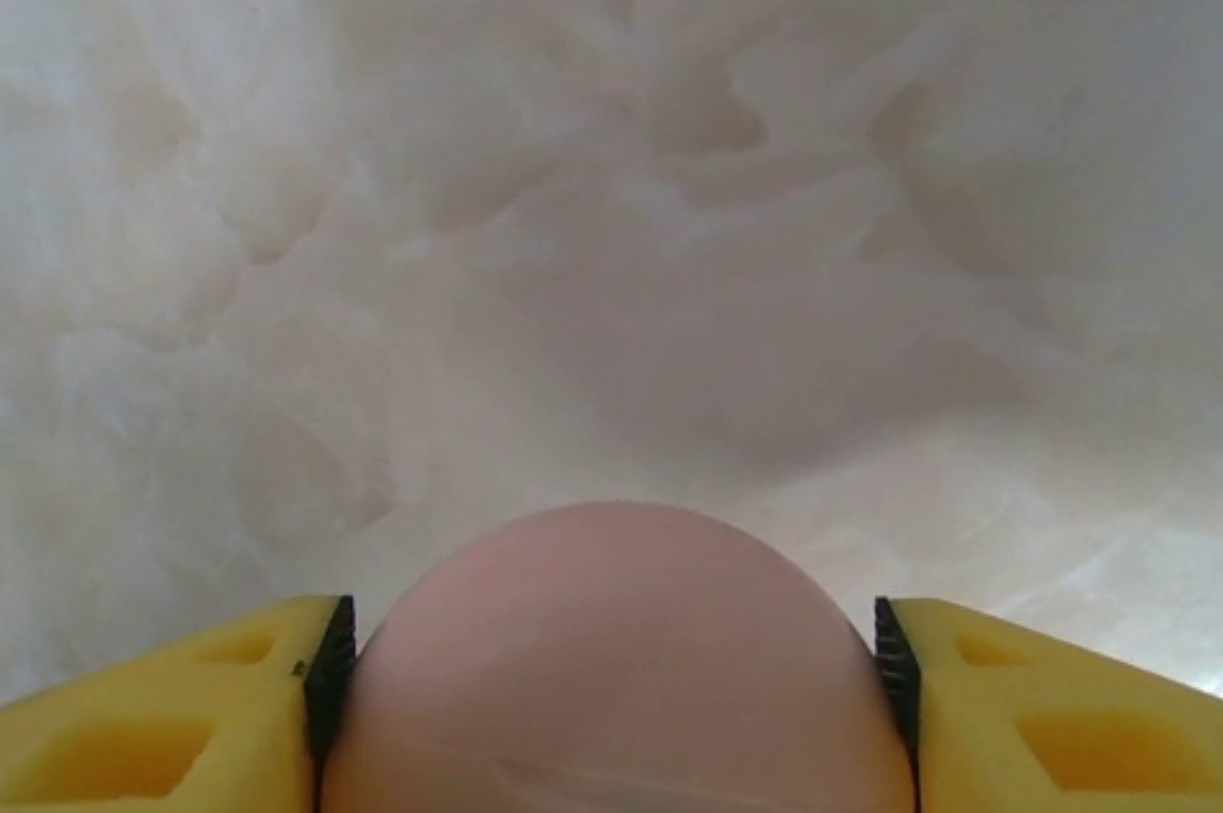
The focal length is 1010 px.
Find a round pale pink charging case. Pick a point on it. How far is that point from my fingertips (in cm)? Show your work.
Where the fingertips would meet: pixel (618, 654), depth ≈ 9.3 cm
Round pale pink charging case: pixel (615, 691), depth ≈ 7.7 cm
Forward = object depth - fingertip depth = 7.7 - 9.3 = -1.6 cm
Right of the fingertips ≈ 0.0 cm
Down from the fingertips ≈ -0.3 cm
Distance = √(forward² + right² + down²) = √((-1.6)² + 0.0² + (-0.3)²) = 1.6 cm
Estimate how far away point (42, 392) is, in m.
0.197
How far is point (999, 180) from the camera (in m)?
0.104
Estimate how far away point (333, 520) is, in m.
0.166
